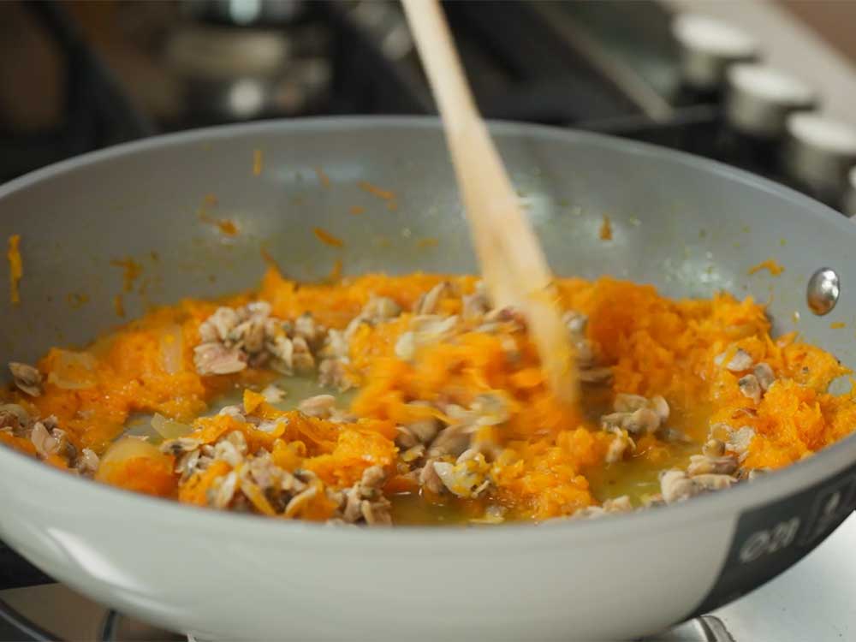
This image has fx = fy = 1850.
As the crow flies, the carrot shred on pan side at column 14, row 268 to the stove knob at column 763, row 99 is 14in.
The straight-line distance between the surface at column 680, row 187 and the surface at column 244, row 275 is 6in.
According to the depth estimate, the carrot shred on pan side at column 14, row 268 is 23in from the camera.
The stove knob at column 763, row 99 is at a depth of 31in.
